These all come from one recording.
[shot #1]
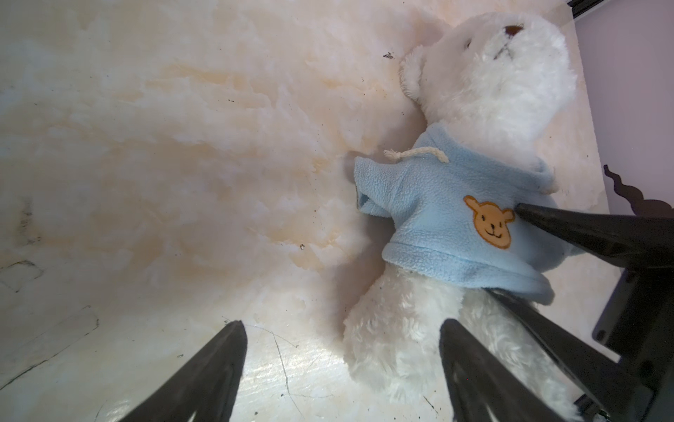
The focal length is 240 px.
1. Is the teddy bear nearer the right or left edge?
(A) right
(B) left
(A)
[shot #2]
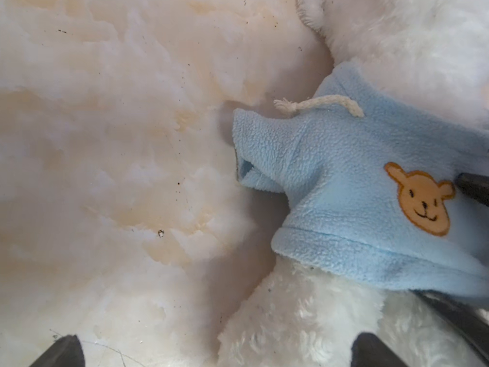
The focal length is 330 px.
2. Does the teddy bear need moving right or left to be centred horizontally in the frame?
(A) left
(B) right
(A)
